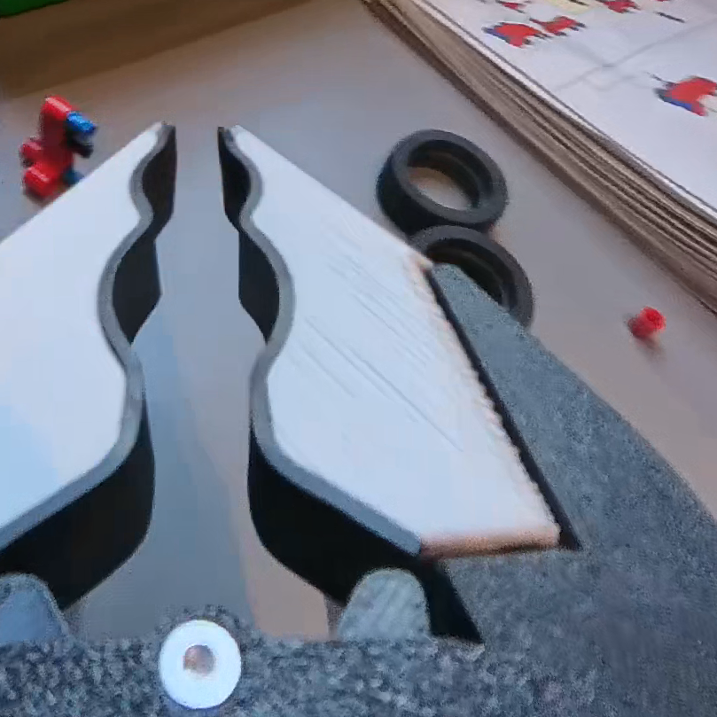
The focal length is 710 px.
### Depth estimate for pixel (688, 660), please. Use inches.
3 in

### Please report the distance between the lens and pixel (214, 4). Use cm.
27 cm

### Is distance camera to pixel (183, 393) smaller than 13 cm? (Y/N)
N

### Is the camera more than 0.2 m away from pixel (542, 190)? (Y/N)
Y

